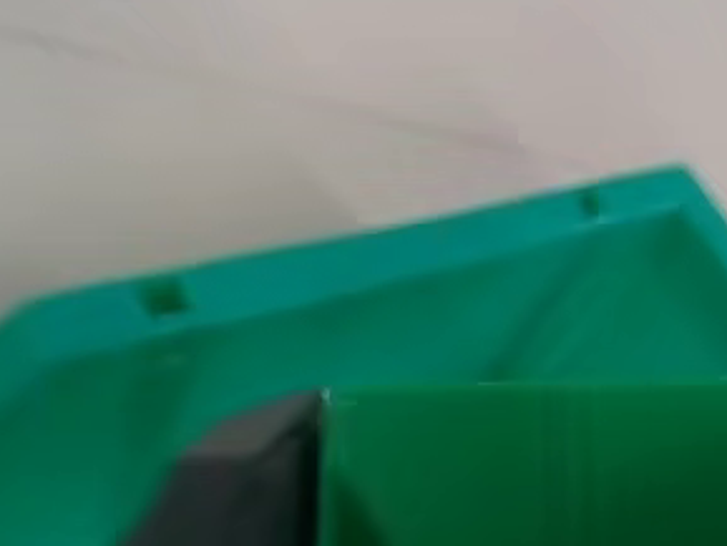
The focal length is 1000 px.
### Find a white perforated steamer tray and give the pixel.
white perforated steamer tray not visible

### Locate the open teal bin and estimate the distance from the camera (inches).
column 44, row 371, 5 inches

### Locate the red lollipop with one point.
no red lollipop visible

